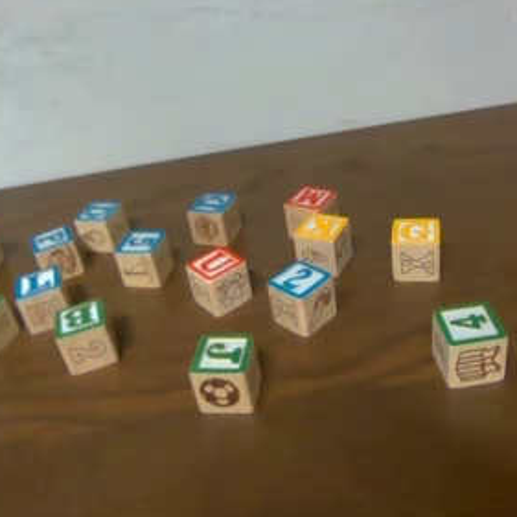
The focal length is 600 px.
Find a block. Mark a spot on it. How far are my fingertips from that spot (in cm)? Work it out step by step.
Where the fingertips would meet: at (261, 452), depth ≈ 9.5 cm
Block: at (471, 343), depth ≈ 29.7 cm
Ahead = object depth − fingertip depth = 29.7 − 9.5 = 20.2 cm
Right of the fingertips ≈ 10.4 cm
Down from the fingertips ≈ 2.0 cm
Total distance = √(ahead² + right² + down²) = √(20.2² + 10.4² + 2.0²) = 22.8 cm
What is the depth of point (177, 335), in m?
0.38
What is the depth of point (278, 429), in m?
0.31
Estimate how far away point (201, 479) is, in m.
0.29
